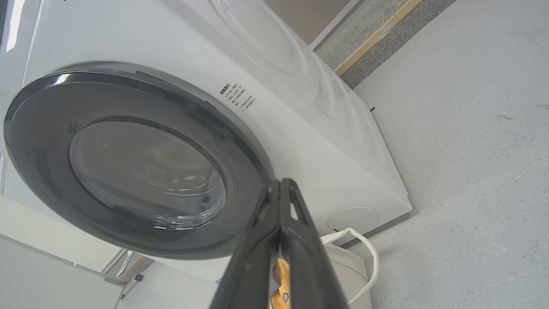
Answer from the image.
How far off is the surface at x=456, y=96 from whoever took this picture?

About 65.0 cm.

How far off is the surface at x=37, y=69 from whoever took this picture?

About 37.2 cm.

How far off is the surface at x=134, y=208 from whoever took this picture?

About 60.5 cm.

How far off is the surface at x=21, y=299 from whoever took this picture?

About 156.1 cm.

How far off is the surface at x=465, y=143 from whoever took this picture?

About 56.3 cm.

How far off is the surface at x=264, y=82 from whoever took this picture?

About 38.1 cm.

